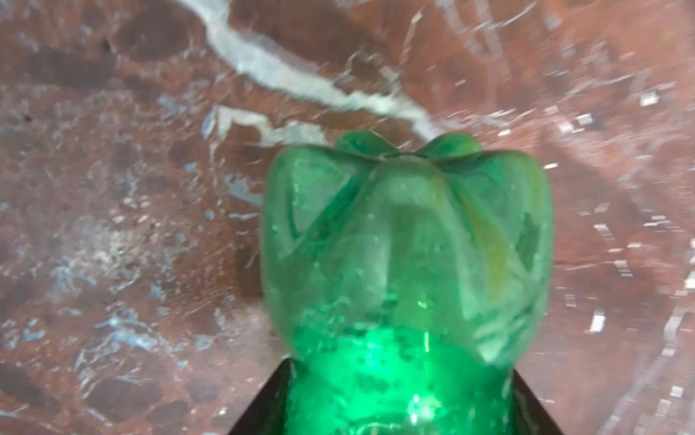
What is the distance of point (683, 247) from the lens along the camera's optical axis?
180 mm

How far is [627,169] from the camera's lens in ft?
0.500

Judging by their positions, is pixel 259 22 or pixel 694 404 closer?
pixel 259 22

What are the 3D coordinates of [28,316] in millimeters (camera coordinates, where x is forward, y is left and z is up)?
(113, 89, -25)

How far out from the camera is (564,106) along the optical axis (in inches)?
5.27

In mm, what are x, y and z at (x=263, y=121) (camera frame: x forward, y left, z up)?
(110, 26, 29)

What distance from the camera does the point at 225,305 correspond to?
0.412 feet

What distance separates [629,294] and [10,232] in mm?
264

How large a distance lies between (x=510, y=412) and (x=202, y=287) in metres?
0.097

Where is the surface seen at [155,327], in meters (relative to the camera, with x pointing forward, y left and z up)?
(0.122, 0.060, -0.032)

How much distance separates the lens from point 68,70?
9.7 cm

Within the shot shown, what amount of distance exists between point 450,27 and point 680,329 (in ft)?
0.784

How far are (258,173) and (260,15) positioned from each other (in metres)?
0.045

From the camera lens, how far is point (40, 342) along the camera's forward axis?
0.116 meters

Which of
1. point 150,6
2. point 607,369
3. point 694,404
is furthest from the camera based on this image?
point 694,404

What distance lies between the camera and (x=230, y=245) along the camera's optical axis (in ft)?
0.393

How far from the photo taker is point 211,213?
0.115 m

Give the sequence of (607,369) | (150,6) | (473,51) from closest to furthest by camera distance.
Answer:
1. (150,6)
2. (473,51)
3. (607,369)

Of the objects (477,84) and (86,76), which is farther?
(477,84)

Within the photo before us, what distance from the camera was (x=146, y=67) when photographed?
0.327ft

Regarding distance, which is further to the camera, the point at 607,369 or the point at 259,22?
the point at 607,369

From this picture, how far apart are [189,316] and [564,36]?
0.172 metres

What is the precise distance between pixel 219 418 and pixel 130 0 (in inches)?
5.07
